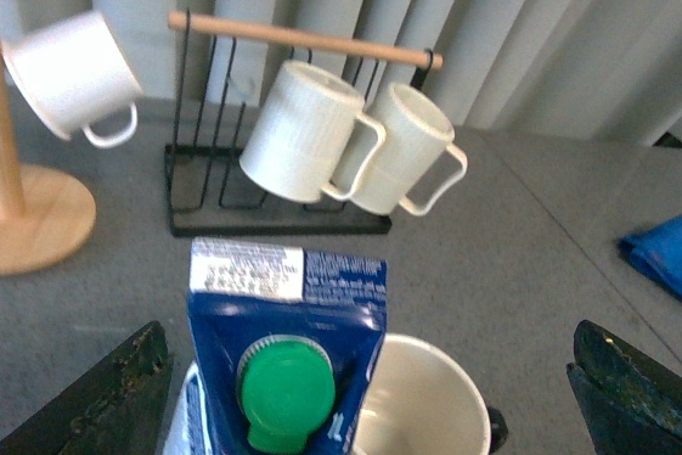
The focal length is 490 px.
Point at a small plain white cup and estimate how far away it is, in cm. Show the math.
Location: (68, 72)
Opposite edges: (32, 108), (125, 58)
Span in pixels = √((125 - 32)² + (108 - 58)²) = 106 px
Real span ≈ 6.9 cm
Distance = focal length · real span / span in pixels = 490 · 6.9 / 106 = 31.9 cm
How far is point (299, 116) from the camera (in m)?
0.380
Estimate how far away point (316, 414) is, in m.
0.156
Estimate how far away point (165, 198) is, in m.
0.474
